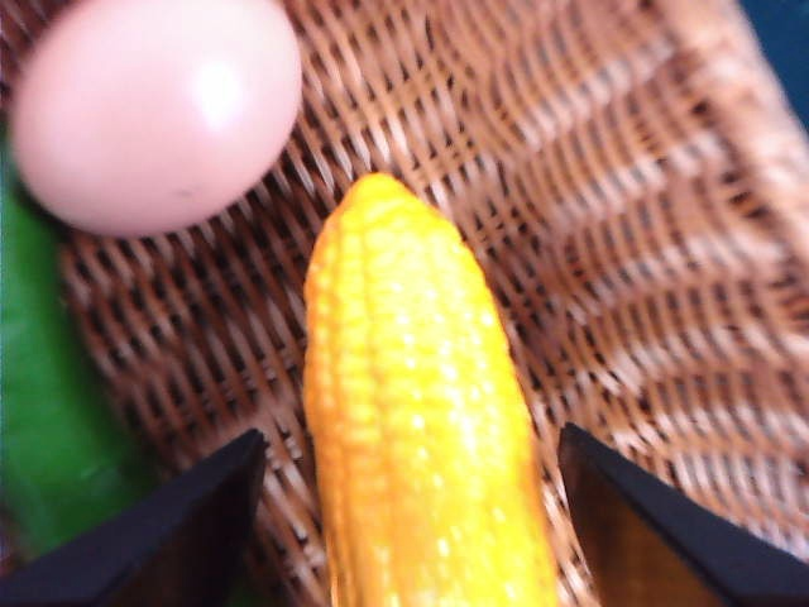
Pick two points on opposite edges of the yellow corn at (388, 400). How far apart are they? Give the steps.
Actual size ≈ 4.5 cm
Opposite edges: (305, 413), (519, 382)
Apparent size = √((519 − 305)² + (413 − 382)²) = 216 px
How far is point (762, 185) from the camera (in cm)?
11.1
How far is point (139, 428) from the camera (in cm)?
14.2
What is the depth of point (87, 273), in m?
0.14
